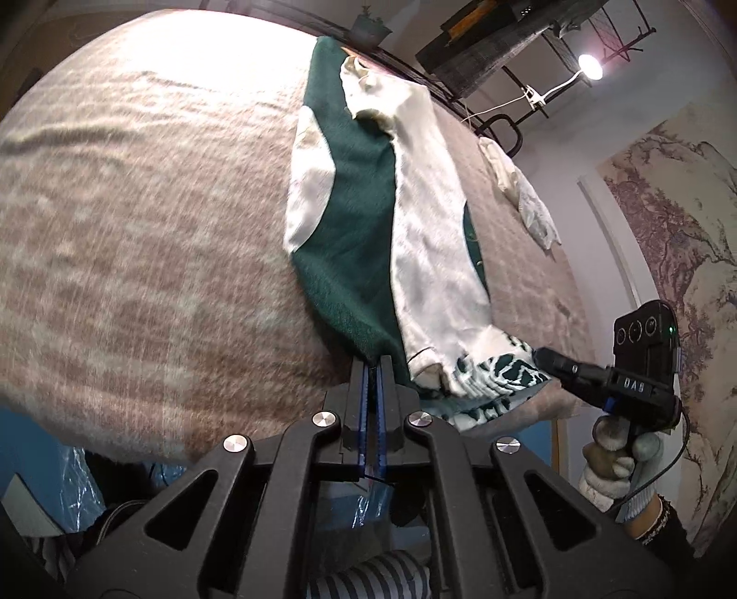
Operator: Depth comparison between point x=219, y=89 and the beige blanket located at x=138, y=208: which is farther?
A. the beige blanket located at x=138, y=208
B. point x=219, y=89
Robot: B
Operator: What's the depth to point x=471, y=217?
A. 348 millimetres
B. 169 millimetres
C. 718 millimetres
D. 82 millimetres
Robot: A
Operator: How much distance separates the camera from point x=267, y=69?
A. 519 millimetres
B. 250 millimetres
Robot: B
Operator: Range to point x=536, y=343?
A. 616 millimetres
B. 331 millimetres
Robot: B
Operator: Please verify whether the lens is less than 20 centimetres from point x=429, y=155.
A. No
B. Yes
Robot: A
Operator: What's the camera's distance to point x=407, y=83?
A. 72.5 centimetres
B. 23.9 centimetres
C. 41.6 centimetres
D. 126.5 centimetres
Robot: C
